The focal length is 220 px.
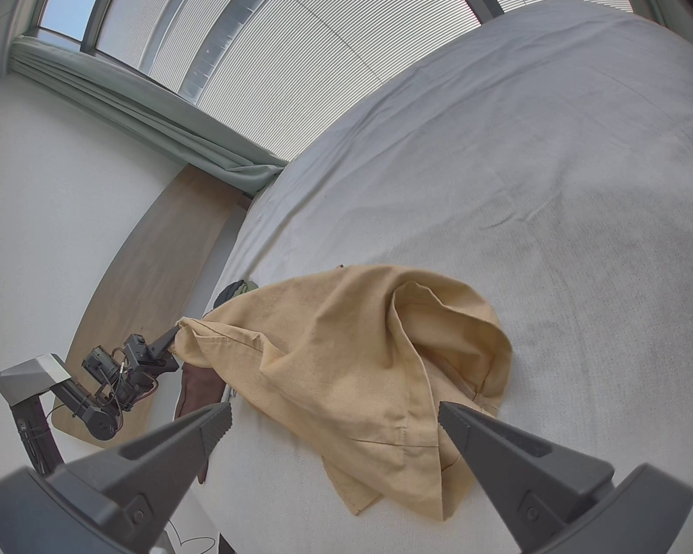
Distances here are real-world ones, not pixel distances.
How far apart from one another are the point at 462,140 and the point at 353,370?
340mm

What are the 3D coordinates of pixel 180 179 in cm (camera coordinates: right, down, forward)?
(-92.8, -56.5, 102.3)

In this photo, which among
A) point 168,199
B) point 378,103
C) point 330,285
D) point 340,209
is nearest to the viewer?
point 330,285

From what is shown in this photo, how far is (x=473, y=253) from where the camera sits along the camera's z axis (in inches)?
7.76

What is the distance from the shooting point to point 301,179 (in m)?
0.761

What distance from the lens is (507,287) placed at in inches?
6.35

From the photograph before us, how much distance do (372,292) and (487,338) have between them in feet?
0.284

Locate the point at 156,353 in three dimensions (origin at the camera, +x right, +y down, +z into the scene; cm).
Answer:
(-32.5, 12.6, 29.3)

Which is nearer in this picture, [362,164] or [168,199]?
[362,164]

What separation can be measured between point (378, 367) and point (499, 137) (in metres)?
0.315

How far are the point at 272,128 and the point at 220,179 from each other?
41.6cm

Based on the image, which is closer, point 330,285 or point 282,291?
point 330,285

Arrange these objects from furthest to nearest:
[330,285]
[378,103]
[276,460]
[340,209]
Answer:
[378,103]
[340,209]
[276,460]
[330,285]

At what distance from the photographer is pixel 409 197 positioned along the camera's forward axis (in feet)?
0.997

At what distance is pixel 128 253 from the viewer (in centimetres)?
73.5

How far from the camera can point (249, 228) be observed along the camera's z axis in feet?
3.222

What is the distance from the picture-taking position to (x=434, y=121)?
35.8cm

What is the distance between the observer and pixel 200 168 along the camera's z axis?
41.50 inches

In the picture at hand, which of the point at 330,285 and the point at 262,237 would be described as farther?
the point at 262,237

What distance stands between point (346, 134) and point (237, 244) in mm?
705

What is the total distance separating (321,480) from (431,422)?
0.170m

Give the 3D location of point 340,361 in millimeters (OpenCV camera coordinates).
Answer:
(-4, 57, 146)

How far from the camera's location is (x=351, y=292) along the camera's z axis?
164mm
